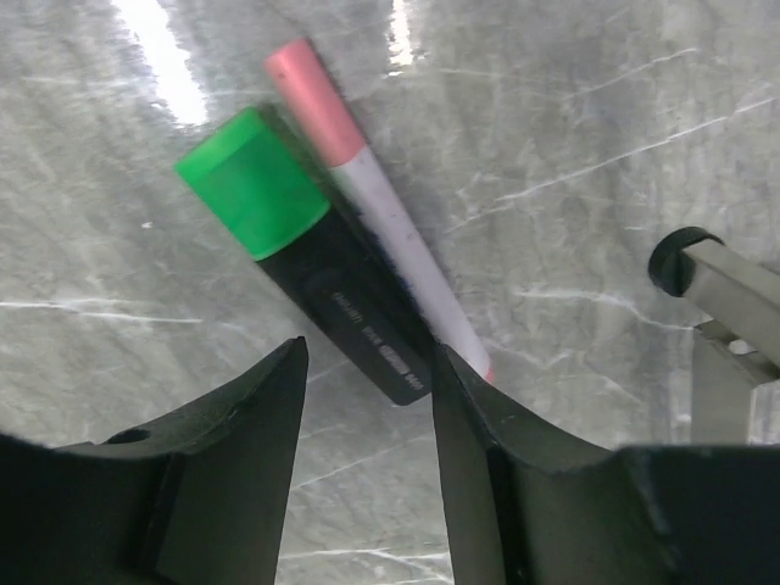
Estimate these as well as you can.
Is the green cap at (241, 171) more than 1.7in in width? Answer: No
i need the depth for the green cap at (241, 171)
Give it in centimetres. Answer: The green cap at (241, 171) lies at roughly 11.8cm from the camera.
